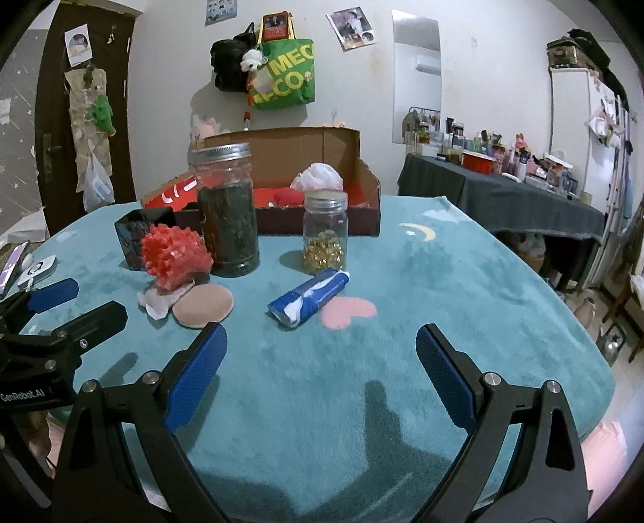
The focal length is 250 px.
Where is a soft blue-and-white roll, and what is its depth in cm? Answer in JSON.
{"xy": [294, 307], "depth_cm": 17.7}
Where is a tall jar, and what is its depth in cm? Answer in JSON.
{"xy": [222, 169], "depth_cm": 19.1}
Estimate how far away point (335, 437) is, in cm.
10.4
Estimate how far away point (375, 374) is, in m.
0.141
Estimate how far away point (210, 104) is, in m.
1.151
